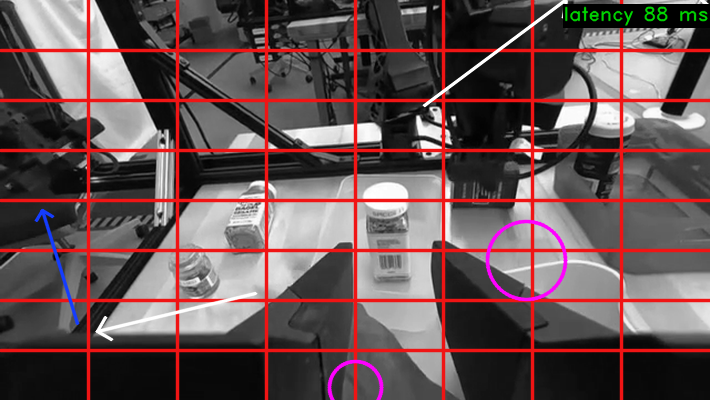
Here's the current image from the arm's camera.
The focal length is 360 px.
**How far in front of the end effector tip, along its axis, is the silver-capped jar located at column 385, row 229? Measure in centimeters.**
23 centimetres.

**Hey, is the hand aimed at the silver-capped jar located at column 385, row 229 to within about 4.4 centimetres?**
Nope.

